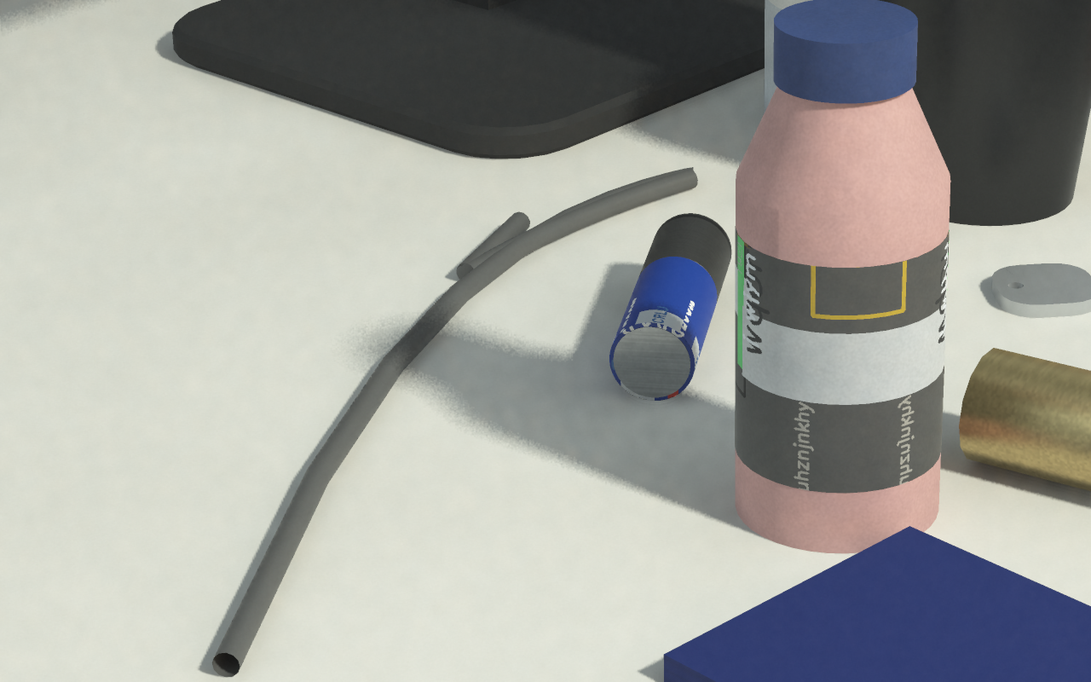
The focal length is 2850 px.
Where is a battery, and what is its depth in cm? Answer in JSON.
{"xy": [671, 308], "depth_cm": 69.4}
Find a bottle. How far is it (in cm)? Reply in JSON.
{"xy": [840, 286], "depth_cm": 59.6}
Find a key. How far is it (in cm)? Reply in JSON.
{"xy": [1042, 290], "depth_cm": 73.9}
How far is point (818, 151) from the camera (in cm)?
59.1
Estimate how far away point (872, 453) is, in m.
0.614
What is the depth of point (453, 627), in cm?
59.9
